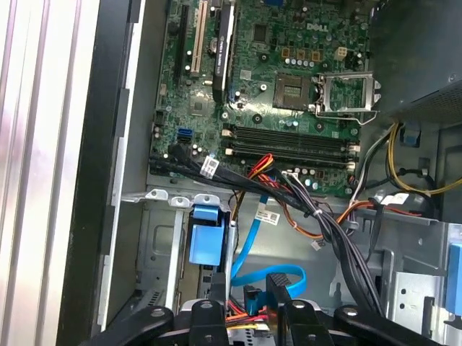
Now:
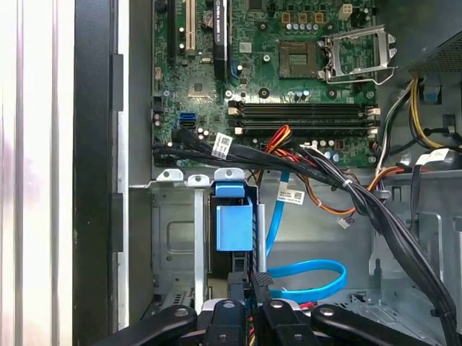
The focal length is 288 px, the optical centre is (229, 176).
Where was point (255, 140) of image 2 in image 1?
[243, 161]
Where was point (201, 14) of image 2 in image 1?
[209, 39]
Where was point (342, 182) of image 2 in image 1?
[313, 211]
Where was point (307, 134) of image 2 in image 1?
[292, 161]
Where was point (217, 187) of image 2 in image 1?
[195, 209]
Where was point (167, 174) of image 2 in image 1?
[154, 193]
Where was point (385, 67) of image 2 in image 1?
[369, 110]
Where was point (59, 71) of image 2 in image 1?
[74, 75]
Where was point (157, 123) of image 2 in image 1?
[157, 135]
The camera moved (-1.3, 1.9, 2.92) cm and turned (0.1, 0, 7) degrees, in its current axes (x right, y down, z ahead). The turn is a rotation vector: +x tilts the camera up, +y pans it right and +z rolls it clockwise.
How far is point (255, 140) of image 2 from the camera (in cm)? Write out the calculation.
Same point in image 1: (243, 161)
Lens distortion: small
Without the rotation = (243, 161) rotated by (-0.1, 0, -7) degrees = (241, 160)
Parallax in y = 160 − 140 = 20 px
Pixels from centre = 160 − 176 = -16 px
Depth = (focal length × move down − pixels from centre × move ahead) / parallax = (288 × 1.9 − (-16) × 2.92) / 20 = (547.2 − (-46.72)) / 20 = 593.92 / 20 = 29.7 cm
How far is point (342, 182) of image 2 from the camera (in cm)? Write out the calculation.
Same point in image 1: (313, 211)
Lens distortion: small
Without the rotation = (313, 211) rotated by (-0.1, 0, -7) degrees = (317, 201)
Parallax in x = 317 − 342 = -25 px
Pixels from centre = 317 − 229 = 88 px
Depth = (focal length × move right − pixels from centre × move ahead) / parallax = (288 × (-1.3) − 88 × 2.92) / (-25) = (-374.4 − 256.96) / (-25) = -631.36 / (-25) = 25.3 cm
